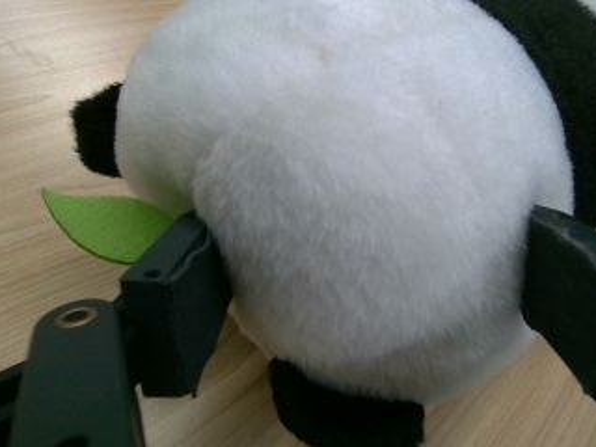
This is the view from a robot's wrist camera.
In this picture, how far from the camera is the spot at (284, 110), in centimetres? Round it. -> 8
Which one's nearer, the spot at (464, 114) or the spot at (114, 49)? -> spot at (464, 114)
How far is it from the spot at (166, 176) over to the spot at (228, 135), in centimetres? Round it. -> 2
What is the depth value of the spot at (228, 135), in centimetres? Round it. -> 8
Is distance camera to the spot at (213, 187) smaller than 5.6 cm? -> No.
Now find how far the spot at (213, 187) is from the spot at (464, 114). In centimetres, please. Round it. -> 5
I need to know if the spot at (546, 220) is closer than 5 cm to the camera. -> No.
